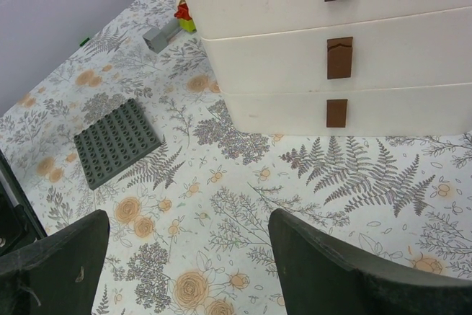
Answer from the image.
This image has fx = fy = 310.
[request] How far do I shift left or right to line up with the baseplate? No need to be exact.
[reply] Probably 114 mm to the left.
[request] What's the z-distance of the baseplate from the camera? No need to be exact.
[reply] It's 499 mm away.
